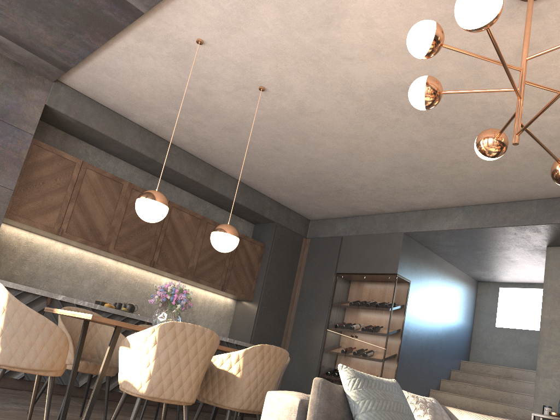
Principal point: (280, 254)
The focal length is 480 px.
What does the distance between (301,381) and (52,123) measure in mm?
4498

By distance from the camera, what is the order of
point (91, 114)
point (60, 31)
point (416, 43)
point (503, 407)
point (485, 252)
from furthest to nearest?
point (485, 252) → point (503, 407) → point (91, 114) → point (60, 31) → point (416, 43)

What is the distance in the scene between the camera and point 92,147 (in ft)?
18.7

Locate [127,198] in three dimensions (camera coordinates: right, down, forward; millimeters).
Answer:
(-1773, -652, 5621)

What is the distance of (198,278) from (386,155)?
9.37 feet

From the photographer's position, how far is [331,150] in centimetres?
520

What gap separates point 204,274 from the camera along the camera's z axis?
636 centimetres

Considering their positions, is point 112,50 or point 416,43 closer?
point 416,43

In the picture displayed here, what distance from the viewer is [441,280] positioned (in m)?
7.06

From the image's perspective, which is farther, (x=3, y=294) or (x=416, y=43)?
(x=3, y=294)

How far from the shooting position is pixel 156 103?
5009mm

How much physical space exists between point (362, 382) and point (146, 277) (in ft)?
14.1

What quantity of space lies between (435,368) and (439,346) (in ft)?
1.06

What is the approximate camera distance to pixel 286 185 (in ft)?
21.1

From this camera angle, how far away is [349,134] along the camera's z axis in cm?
479

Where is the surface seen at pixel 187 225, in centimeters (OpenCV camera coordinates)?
(-118, -37, 620)

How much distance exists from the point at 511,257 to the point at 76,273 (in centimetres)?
547

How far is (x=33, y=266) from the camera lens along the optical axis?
5.21m

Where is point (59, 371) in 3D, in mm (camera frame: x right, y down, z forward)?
(-1286, 682, 2821)

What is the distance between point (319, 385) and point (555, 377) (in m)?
4.14

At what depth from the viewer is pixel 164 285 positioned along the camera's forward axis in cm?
355

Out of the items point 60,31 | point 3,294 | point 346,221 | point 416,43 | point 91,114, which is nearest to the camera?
point 416,43

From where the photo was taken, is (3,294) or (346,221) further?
(346,221)
